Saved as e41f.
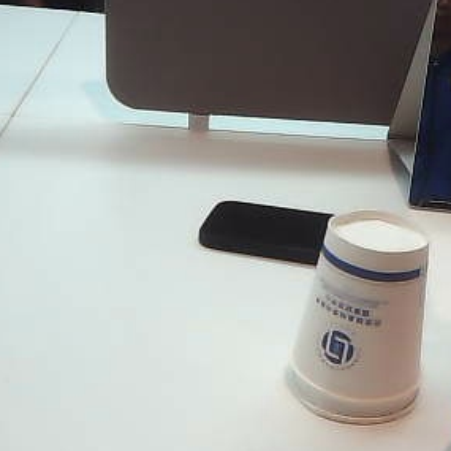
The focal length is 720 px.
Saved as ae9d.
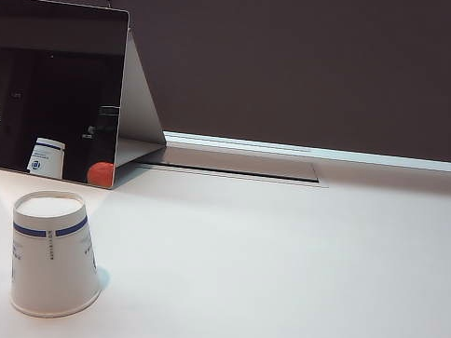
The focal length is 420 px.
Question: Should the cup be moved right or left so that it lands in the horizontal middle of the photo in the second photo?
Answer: Right.

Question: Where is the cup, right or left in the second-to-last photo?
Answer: Right.

